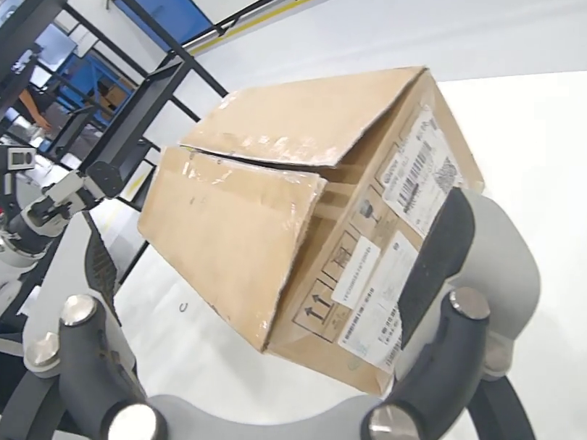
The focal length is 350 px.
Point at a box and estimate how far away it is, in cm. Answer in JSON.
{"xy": [295, 208], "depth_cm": 24.5}
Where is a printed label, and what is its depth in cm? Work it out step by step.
Pixel: (372, 330)
Edge pixels: (363, 358), (413, 247)
Apparent size = sqrt((413 - 363)**2 + (358 - 247)**2) = 122 px
True size ~ 9.6 cm
Distance from the camera = focal length * true size / apparent size = 350 * 9.6 / 122 = 27.5 cm
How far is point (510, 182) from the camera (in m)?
0.328
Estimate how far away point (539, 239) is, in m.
0.287
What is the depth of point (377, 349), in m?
0.278
